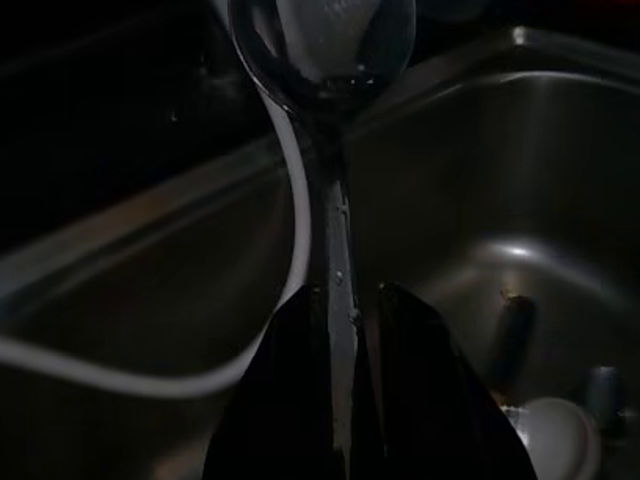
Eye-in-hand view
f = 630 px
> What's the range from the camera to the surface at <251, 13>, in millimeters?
Approximately 127 millimeters
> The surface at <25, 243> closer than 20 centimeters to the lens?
No
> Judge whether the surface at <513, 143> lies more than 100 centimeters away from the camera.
No
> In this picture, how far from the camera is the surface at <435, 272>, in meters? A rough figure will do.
Approximately 0.58 meters
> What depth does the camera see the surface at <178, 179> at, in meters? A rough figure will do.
Approximately 0.40 meters
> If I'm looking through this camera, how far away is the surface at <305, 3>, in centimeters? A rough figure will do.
Approximately 12 centimeters
